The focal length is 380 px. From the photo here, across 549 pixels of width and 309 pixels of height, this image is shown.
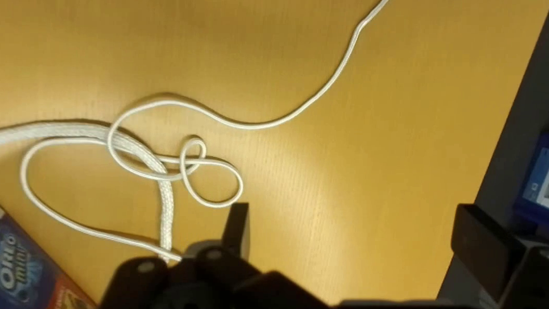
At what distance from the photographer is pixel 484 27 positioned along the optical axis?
0.49m

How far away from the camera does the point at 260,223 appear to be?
1.563 feet

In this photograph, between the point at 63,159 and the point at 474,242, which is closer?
the point at 474,242

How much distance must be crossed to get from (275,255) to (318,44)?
26.8cm

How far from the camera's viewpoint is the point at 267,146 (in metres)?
0.45

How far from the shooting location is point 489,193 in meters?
2.02

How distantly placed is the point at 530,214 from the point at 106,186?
2.25 m

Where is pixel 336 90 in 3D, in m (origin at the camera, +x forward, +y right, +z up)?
(0.458, 0.075, 0.077)

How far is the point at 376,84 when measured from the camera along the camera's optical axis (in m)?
0.47

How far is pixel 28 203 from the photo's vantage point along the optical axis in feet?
1.31

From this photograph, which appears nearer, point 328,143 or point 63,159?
point 63,159

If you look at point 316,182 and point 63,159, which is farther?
point 316,182

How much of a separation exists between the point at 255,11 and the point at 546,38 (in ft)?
6.54

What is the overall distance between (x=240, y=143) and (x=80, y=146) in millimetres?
167

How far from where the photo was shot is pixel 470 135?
0.54 m

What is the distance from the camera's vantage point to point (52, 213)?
40.3 centimetres

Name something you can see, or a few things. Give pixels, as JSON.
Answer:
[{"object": "thick rope", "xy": [79, 129]}, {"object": "thin rope", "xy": [251, 126]}]

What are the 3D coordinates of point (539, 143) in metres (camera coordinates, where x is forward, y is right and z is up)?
(2.019, 1.418, 0.058)
